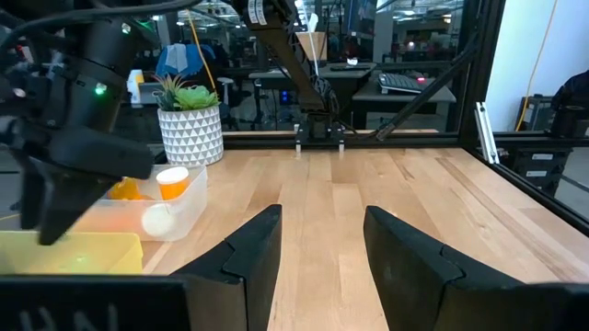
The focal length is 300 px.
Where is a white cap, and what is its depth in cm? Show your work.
Position in the image: (172, 175)
Opposite edges: (156, 179), (187, 172)
Apparent size = sqrt((187 - 156)^2 + (179 - 172)^2) = 32 px
Actual size: about 4.5 cm
Distance = focal length * actual size / apparent size = 300 * 4.5 / 32 = 42.2 cm
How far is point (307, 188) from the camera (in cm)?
55.0
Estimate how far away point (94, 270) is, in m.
0.33
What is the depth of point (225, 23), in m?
3.12
